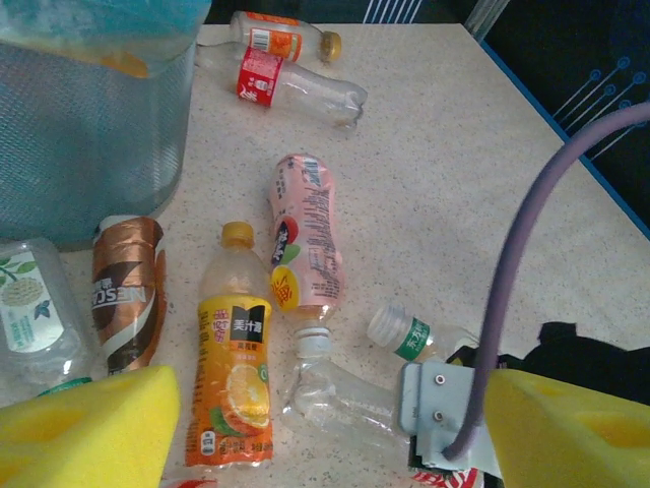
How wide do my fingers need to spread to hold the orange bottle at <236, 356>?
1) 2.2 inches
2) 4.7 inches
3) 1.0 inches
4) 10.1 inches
1) 2.2 inches

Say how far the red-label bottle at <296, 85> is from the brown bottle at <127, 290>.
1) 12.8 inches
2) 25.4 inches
1) 12.8 inches

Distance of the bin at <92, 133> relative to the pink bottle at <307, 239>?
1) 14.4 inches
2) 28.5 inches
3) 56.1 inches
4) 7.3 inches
4) 7.3 inches

